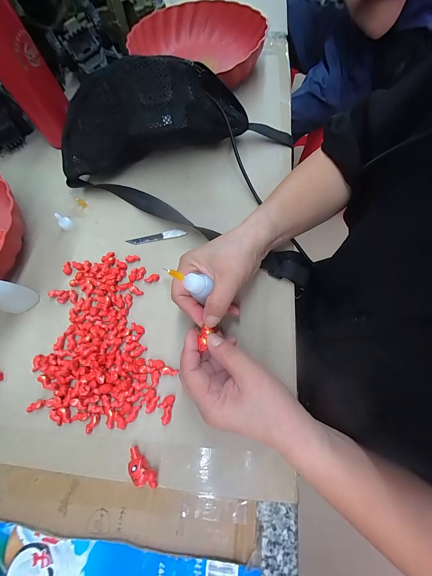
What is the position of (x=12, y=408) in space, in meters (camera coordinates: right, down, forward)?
(-0.218, 0.129, 0.249)

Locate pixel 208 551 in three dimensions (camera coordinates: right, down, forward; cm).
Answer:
(-0.6, 22.5, 19.8)

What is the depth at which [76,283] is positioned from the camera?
293mm

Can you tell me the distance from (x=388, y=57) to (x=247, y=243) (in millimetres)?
795

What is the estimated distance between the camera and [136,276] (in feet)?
0.958

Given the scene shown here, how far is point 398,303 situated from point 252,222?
142mm

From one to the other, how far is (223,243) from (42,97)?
35.8cm

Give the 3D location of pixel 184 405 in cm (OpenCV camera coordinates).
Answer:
(-3.3, 12.2, 24.0)

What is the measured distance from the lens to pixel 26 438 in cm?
23.7

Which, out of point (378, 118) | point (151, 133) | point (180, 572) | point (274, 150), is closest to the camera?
point (180, 572)

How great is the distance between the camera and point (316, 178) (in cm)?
26.9

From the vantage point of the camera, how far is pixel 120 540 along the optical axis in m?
0.202

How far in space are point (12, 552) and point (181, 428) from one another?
0.171m

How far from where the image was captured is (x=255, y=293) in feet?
0.925

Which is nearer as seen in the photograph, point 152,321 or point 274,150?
point 152,321

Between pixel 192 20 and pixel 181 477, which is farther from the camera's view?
pixel 192 20

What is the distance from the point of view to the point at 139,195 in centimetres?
31.9

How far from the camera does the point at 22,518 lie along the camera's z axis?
8.35 inches

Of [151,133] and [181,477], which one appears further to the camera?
[151,133]

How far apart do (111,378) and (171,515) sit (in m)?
0.135

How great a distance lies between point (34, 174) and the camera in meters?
0.358

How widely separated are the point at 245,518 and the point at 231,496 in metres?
0.021

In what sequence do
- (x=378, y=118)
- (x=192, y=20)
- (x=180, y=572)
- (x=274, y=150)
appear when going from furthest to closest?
1. (x=192, y=20)
2. (x=274, y=150)
3. (x=378, y=118)
4. (x=180, y=572)
